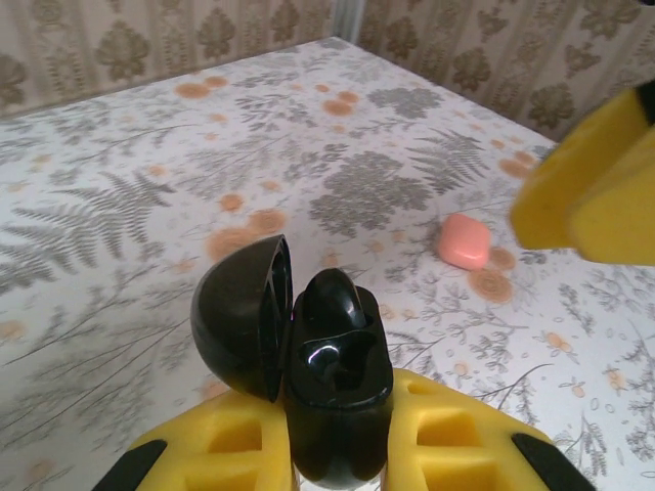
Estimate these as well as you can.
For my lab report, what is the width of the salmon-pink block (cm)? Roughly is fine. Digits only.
4
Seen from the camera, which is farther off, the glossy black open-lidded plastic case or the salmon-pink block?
salmon-pink block
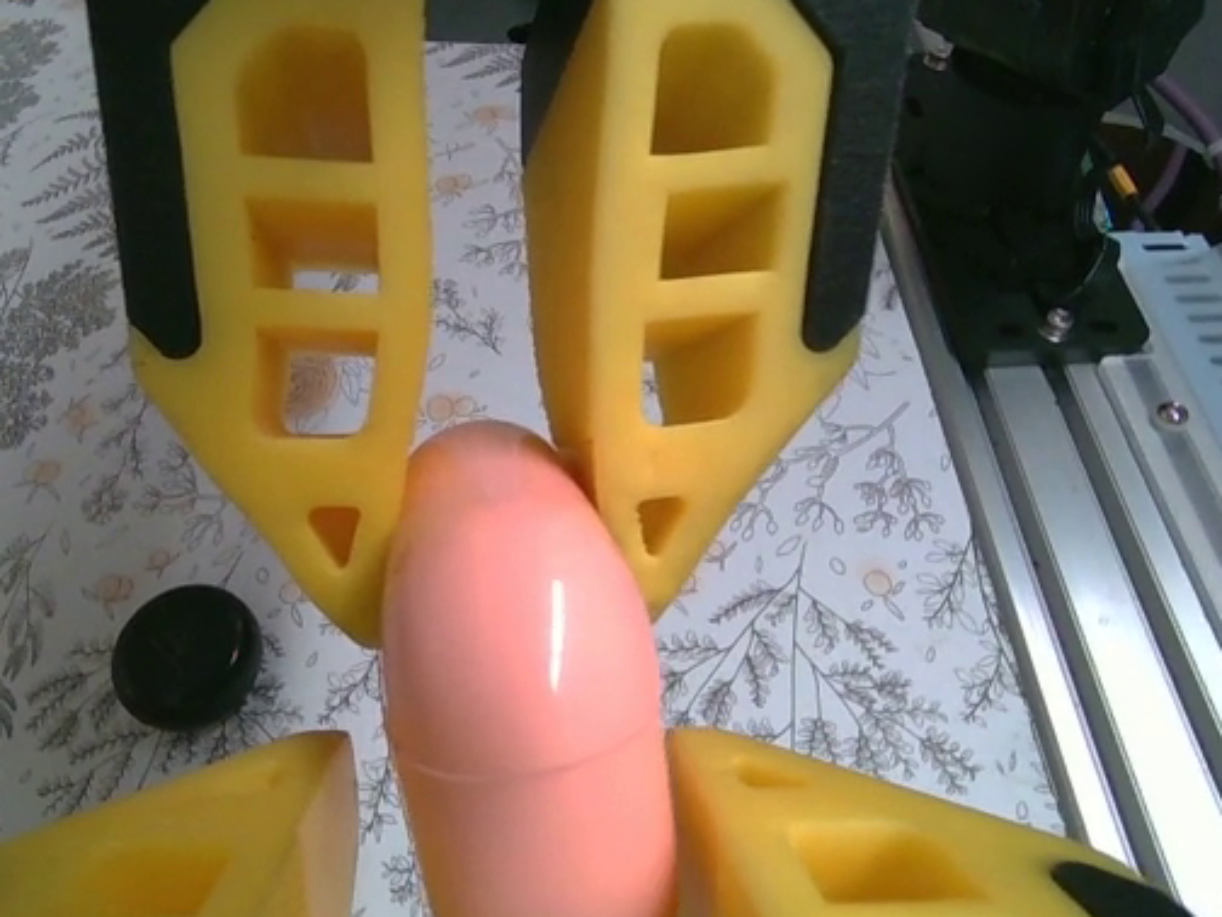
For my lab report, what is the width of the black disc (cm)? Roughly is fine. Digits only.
5
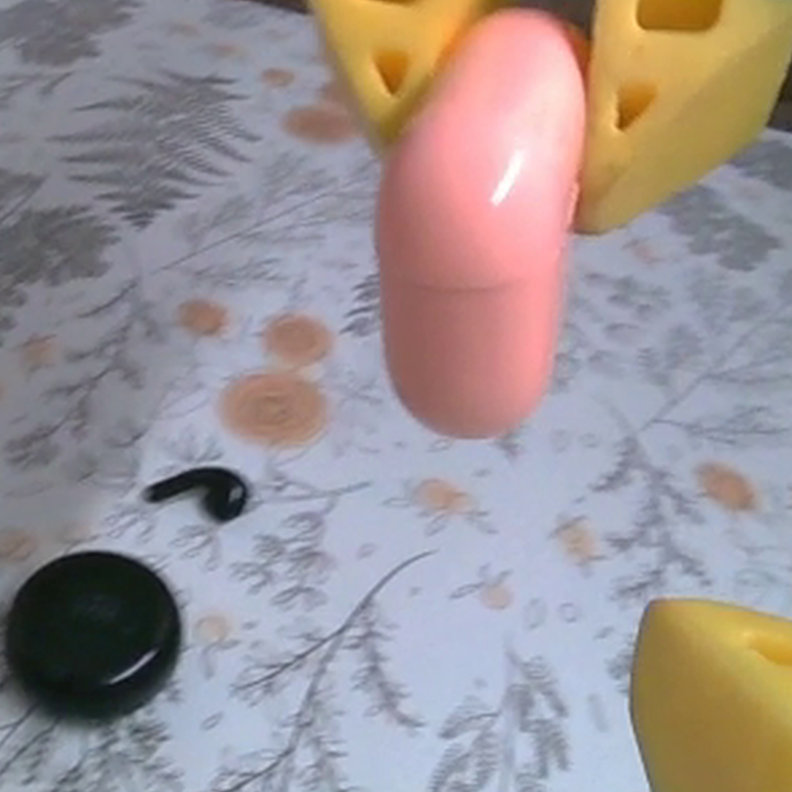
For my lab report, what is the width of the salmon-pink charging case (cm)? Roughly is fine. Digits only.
2
